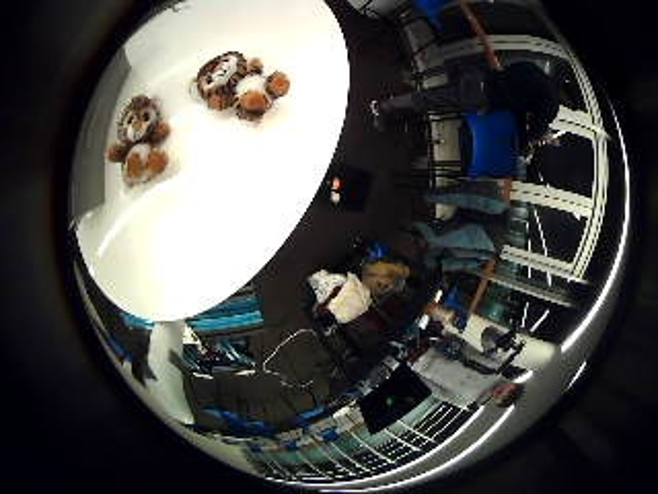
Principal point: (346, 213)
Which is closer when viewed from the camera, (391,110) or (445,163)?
(391,110)

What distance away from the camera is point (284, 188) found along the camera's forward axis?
281 mm

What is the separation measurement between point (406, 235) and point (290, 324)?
1594 millimetres

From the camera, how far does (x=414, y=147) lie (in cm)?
164.0

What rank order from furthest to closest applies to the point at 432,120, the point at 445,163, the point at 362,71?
the point at 445,163
the point at 432,120
the point at 362,71

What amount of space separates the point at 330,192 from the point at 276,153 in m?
0.754

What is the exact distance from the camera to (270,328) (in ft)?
3.302

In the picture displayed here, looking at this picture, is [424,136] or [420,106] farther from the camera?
[424,136]

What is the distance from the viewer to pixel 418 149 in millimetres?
1691

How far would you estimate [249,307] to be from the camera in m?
0.327

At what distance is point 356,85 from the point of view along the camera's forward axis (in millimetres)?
1067

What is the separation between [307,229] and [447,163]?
1815mm

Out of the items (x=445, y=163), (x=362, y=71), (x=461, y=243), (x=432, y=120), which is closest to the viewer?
(x=461, y=243)

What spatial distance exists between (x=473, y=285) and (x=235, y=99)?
3381 mm

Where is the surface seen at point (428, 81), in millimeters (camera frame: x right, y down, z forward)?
(1060, -1738, 1488)

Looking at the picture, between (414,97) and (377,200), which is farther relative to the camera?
(377,200)

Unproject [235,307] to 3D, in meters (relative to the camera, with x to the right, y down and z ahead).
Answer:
(-0.309, 0.261, 0.301)

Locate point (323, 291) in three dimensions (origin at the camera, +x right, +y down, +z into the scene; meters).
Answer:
(-0.188, 0.582, 1.015)

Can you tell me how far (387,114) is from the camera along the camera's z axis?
121.8cm

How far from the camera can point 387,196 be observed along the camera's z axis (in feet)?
4.905

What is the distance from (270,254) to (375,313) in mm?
1437

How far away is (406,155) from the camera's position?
5.142 ft

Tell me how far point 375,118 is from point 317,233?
1111 millimetres
